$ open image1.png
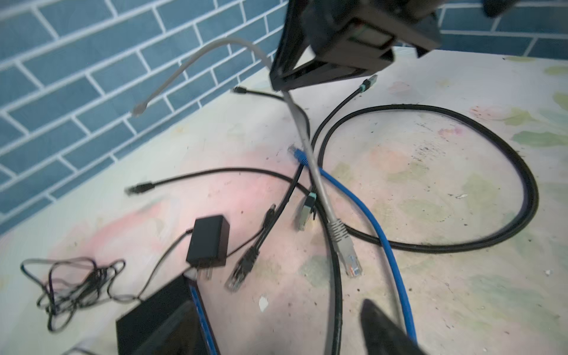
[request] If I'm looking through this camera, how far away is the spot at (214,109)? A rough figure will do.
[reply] 45 centimetres
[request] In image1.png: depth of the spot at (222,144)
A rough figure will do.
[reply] 36 centimetres
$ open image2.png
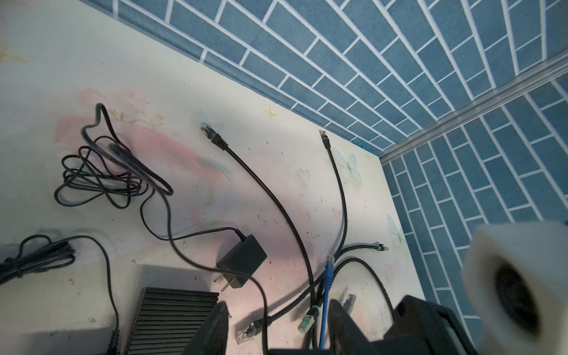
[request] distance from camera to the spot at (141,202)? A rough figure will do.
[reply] 22 centimetres
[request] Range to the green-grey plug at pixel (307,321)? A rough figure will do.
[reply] 26 centimetres
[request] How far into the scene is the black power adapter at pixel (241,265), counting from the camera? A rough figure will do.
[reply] 23 centimetres
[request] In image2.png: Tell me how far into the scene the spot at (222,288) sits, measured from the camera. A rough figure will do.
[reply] 23 centimetres
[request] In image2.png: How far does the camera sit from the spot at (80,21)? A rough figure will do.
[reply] 24 centimetres
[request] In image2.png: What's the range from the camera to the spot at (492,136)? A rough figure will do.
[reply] 52 centimetres
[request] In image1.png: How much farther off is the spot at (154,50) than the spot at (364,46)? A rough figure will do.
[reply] 29 centimetres
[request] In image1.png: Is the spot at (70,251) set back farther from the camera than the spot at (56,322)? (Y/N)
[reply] Y
